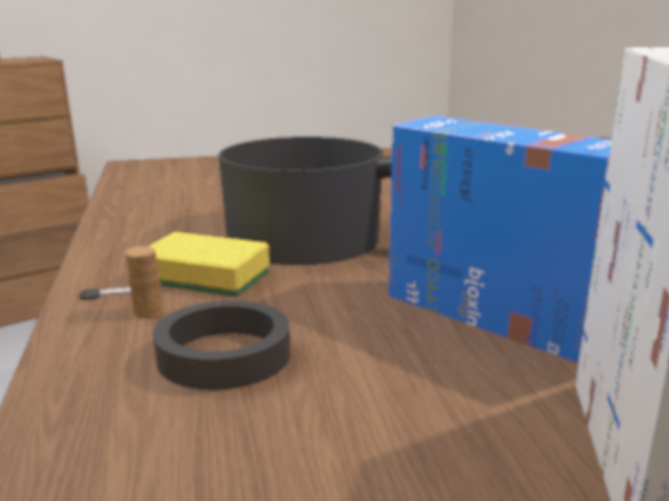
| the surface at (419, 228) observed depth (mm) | 586 |
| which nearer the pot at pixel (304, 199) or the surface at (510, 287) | surface at (510, 287) |
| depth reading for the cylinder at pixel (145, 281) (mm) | 578 |
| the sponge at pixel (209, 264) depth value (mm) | 629 |
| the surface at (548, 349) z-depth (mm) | 525 |
